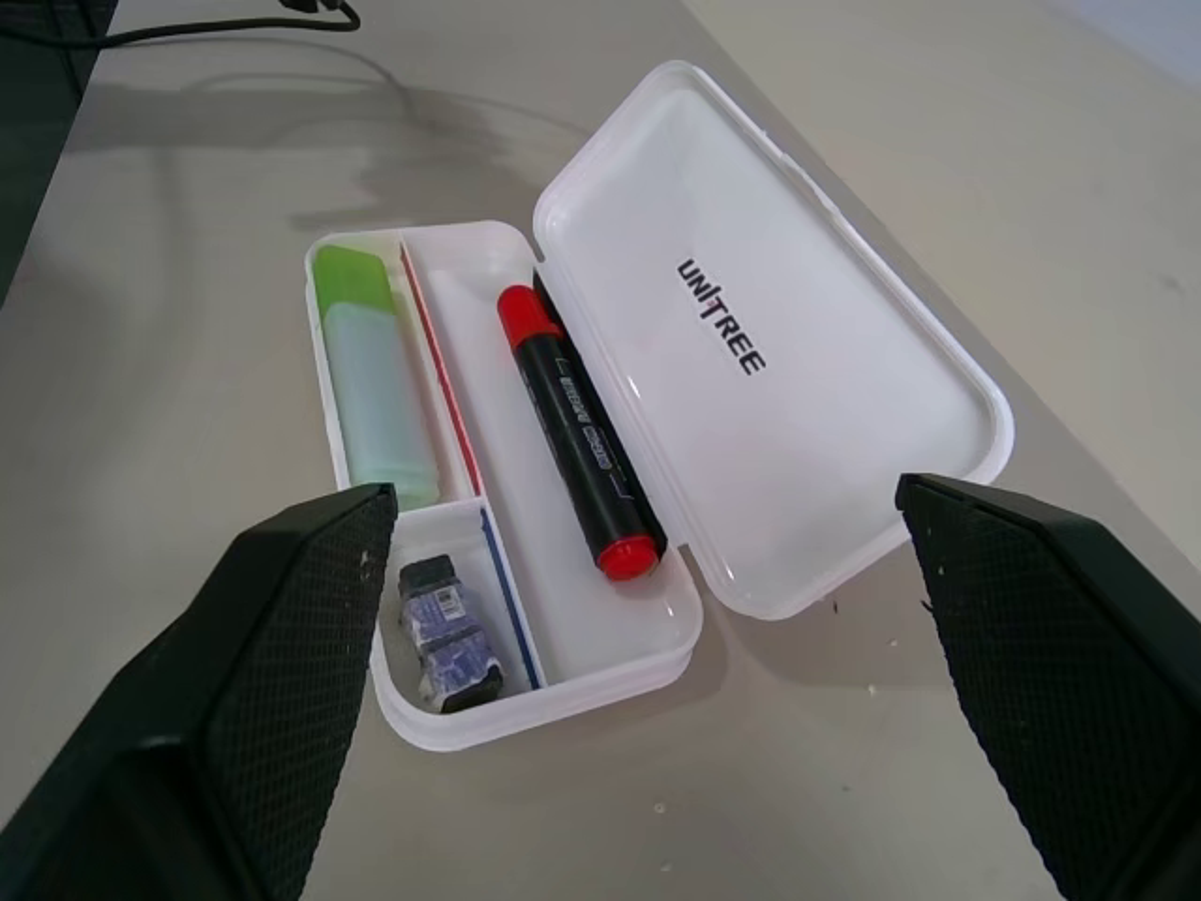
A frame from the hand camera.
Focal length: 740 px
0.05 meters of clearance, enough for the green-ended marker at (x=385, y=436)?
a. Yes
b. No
a. Yes

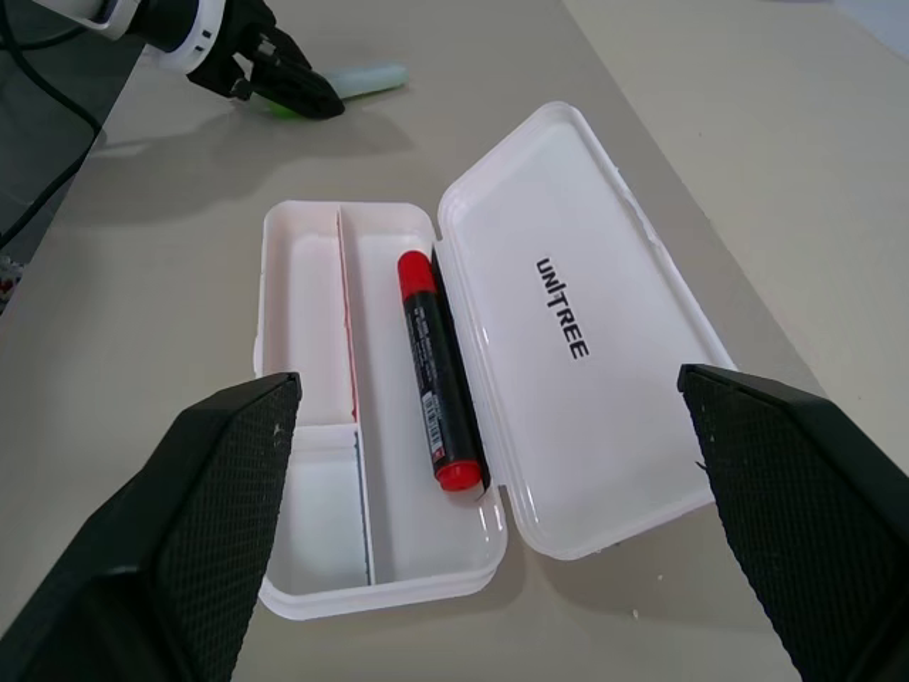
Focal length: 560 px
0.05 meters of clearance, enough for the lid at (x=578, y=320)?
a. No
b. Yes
a. No

